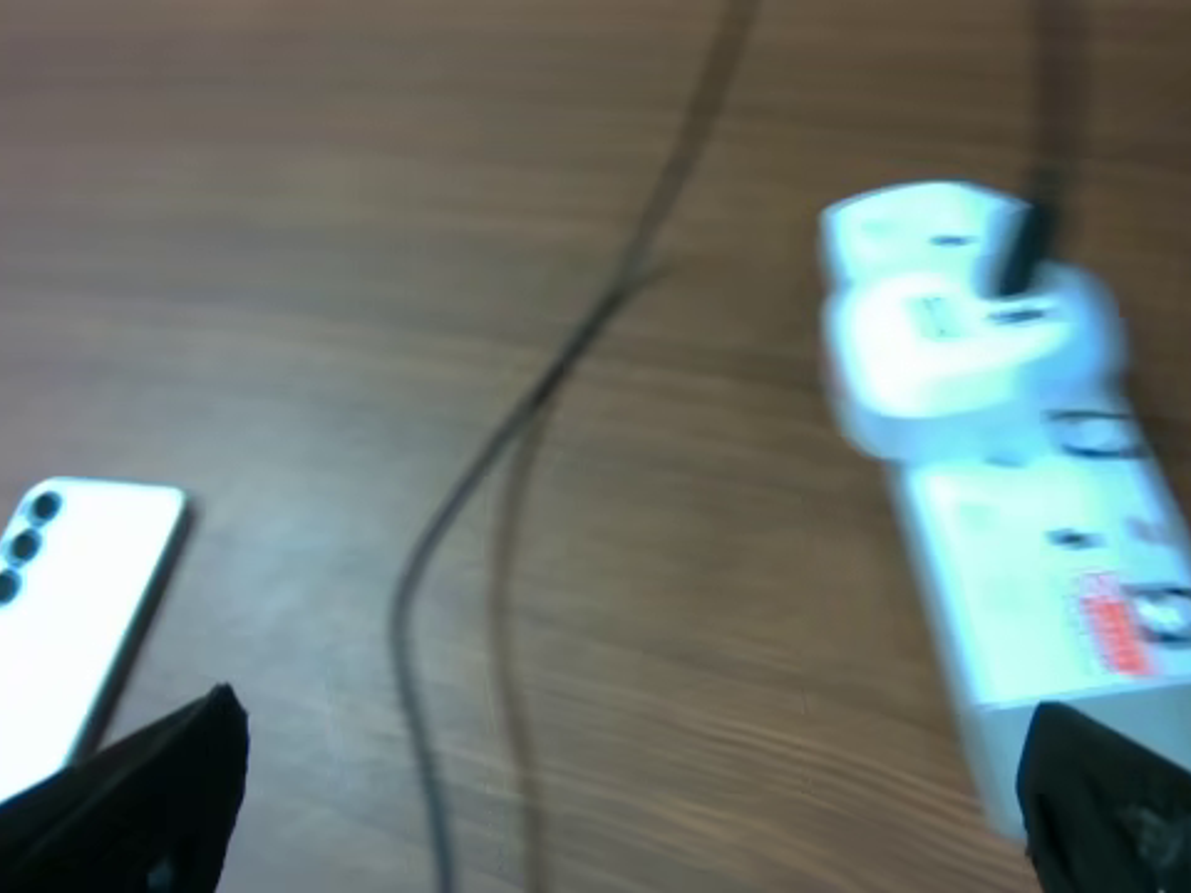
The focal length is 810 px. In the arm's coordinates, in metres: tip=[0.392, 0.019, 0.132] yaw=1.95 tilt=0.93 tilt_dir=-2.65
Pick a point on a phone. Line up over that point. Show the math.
Phone: at (6, 720)
Spot straight below the gripper: (711, 818)
Gap right in the image: about -0.233 m
Gap up in the image: about 0.029 m
Image right, in the arm's axes = (cos(yaw), sin(yaw)) = (cos(1.95), sin(1.95)) = (-0.370, 0.929)
Image up, in the arm's axes = (-sin(yaw), cos(yaw)) = (-0.929, -0.370)
Move = gap right * image right + gap up * image up = -0.233 * (-0.370, 0.929) + 0.029 * (-0.929, -0.370) = (0.059, -0.227) m
New position = tip + move = (0.392, 0.019) + (0.059, -0.227) = (0.451, -0.208) m
Distance to move = sqrt(0.059^2 + (-0.227)^2) = 0.235 m
Lined up before moving (within 0.02 m)? 0.235 >= 0.02, so no
